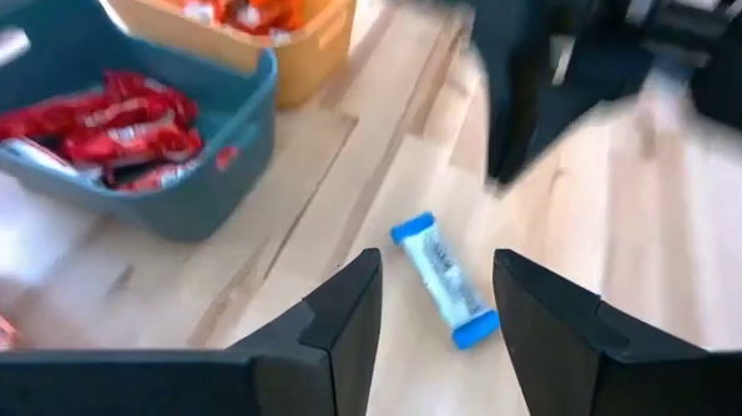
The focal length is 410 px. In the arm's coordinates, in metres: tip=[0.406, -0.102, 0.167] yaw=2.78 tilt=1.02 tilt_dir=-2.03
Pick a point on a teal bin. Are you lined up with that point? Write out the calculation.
Teal bin: pixel (79, 46)
Going straight down, the gripper lands at: (379, 396)
Gap right in the picture ≈ -0.255 m
Gap up in the picture ≈ 0.241 m
Picture right, in the arm's axes = (cos(yaw), sin(yaw)) = (cos(2.78), sin(2.78)) = (-0.935, 0.354)
Picture up, in the arm's axes = (-sin(yaw), cos(yaw)) = (-0.354, -0.935)
Move = gap right · picture right + gap up · picture up = -0.255 · (-0.935, 0.354) + 0.241 · (-0.354, -0.935) = (0.153, -0.316) m
New position = tip + move = (0.406, -0.102) + (0.153, -0.316) = (0.559, -0.418) m
Distance to move = √(0.153² + (-0.316)²) = 0.351 m
Lined up (within 0.02 m)? 0.351 ≥ 0.02, so no
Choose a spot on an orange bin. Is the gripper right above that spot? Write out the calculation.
Orange bin: pixel (303, 62)
Going straight down, the gripper lands at: (379, 396)
Gap right in the picture ≈ -0.072 m
Gap up in the picture ≈ 0.222 m
Picture right, in the arm's axes = (cos(yaw), sin(yaw)) = (cos(2.78), sin(2.78)) = (-0.935, 0.354)
Picture up, in the arm's axes = (-sin(yaw), cos(yaw)) = (-0.354, -0.935)
Move = gap right · picture right + gap up · picture up = -0.072 · (-0.935, 0.354) + 0.222 · (-0.354, -0.935) = (-0.011, -0.233) m
New position = tip + move = (0.406, -0.102) + (-0.011, -0.233) = (0.395, -0.335) m
Distance to move = √((-0.011)² + (-0.233)²) = 0.233 m
Lined up (within 0.02 m)? 0.233 ≥ 0.02, so no
